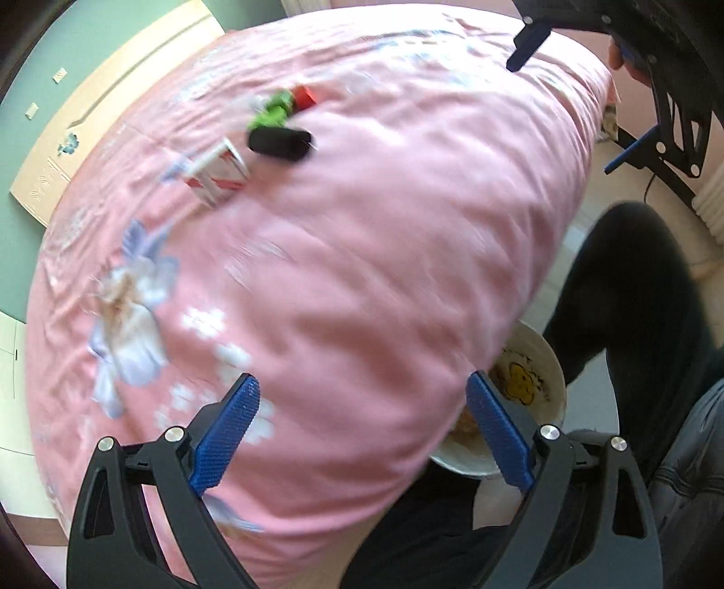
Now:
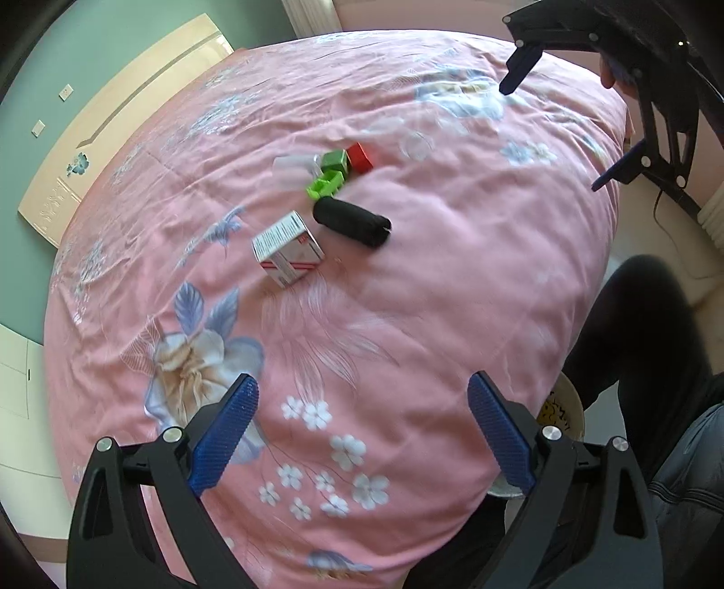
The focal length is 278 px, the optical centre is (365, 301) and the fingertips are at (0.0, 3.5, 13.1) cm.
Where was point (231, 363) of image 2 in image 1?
[154, 284]
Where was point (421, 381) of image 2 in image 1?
[318, 280]
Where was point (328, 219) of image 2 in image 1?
[258, 144]
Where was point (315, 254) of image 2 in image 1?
[238, 172]
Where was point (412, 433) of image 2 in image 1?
[299, 342]
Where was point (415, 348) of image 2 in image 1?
[315, 245]
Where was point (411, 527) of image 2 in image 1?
[306, 479]
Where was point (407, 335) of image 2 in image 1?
[309, 234]
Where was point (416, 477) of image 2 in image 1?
[306, 405]
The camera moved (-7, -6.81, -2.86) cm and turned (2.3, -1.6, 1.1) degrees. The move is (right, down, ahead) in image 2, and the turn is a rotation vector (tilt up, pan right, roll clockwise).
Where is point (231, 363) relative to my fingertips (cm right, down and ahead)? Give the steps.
Same point in image 1: (154, 284)
Lens distortion: too large to triangulate
Depth by eye: about 25.3 cm
Right of the camera: about -13.5 cm
Down from the camera: about 6.3 cm
Offset = (right, down, depth) - fingertips = (-13.5, 6.3, 25.3) - (0.0, 3.5, 13.1) = (-13.5, 2.8, 12.2) cm
Between the fingers? no
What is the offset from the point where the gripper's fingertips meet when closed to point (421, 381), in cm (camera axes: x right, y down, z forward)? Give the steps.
Same point in image 1: (318, 280)
Lens distortion: small
Corrected for the turn = (318, 280) rotated by (-2.3, 1.6, -1.1) degrees = (326, 292)
Parallax in x = 326 - 421 = -95 px
Pixels from centre = 326 - 365 = -39 px
Depth = (focal length * move right - pixels from centre * move ahead) / parallax = (278 * (-7) - (-39) * (-2.86)) / (-95) = (-1946 - 111.54) / (-95) = -2057.54 / (-95) = 21.7 cm
Right of the camera: about 4.6 cm
Down from the camera: about 6.5 cm
Offset = (right, down, depth) - fingertips = (4.6, 6.5, 21.7) - (0.0, 3.5, 13.1) = (4.6, 3.0, 8.6) cm
Between the fingers? no
